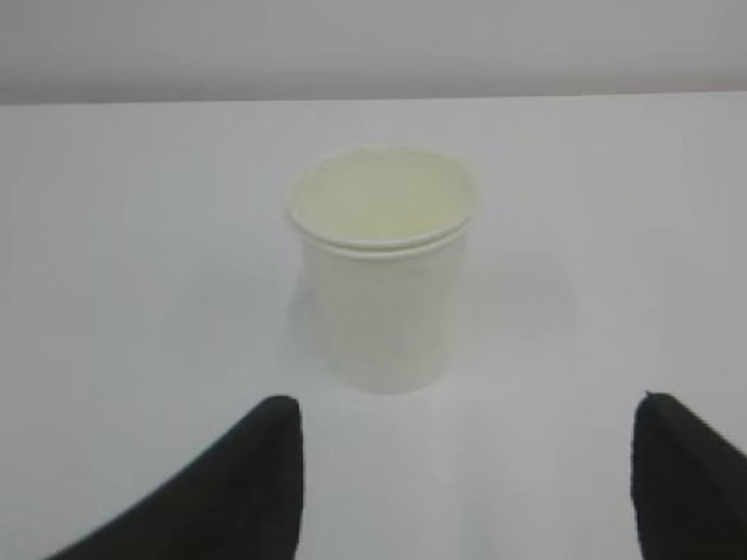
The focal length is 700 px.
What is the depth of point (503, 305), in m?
0.34
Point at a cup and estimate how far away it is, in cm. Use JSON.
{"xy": [379, 214], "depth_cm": 30.9}
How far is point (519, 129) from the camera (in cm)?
48.5
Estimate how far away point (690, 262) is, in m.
0.37
